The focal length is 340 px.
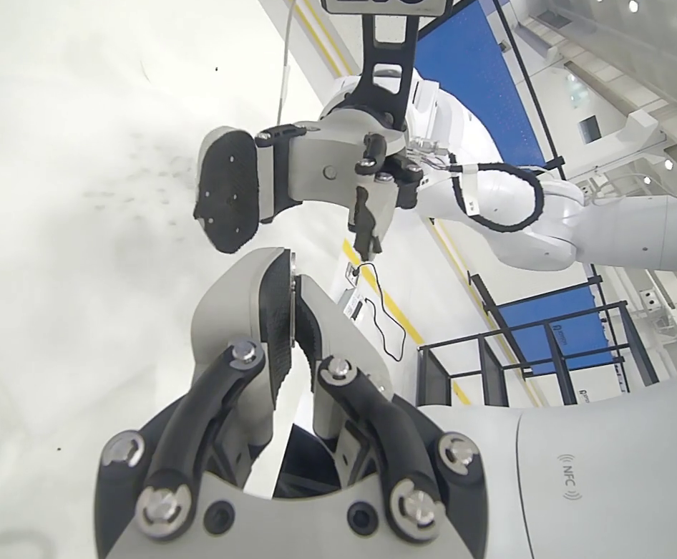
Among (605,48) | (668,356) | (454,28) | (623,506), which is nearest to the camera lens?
(623,506)

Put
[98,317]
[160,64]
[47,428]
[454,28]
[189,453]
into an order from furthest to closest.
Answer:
[454,28] > [160,64] > [98,317] > [47,428] > [189,453]

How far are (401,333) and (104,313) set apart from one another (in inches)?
94.80

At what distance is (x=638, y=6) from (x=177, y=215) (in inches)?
251.12

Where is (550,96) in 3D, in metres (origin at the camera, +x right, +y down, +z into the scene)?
(3.014, -2.593, 5.097)

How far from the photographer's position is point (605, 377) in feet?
10.55

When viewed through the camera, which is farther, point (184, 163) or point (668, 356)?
point (668, 356)

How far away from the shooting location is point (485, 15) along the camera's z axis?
2619 mm

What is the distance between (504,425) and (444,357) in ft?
8.74

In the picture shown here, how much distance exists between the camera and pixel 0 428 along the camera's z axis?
138 mm

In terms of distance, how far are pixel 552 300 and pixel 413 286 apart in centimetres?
208.5

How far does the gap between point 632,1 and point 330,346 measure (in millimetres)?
6491

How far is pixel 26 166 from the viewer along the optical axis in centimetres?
17.7

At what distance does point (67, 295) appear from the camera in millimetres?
180

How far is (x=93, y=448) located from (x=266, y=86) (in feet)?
1.50

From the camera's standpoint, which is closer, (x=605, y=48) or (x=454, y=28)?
(x=454, y=28)

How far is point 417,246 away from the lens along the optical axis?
11.098ft

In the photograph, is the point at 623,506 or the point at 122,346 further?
the point at 623,506

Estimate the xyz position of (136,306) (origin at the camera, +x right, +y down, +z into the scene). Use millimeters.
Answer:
(-135, 18, 214)

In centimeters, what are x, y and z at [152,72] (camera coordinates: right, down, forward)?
(-16.6, -18.7, 28.7)

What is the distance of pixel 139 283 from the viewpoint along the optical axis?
0.22 meters

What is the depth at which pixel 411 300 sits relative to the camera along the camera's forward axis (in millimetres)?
2826

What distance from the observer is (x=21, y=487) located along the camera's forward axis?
0.455 feet
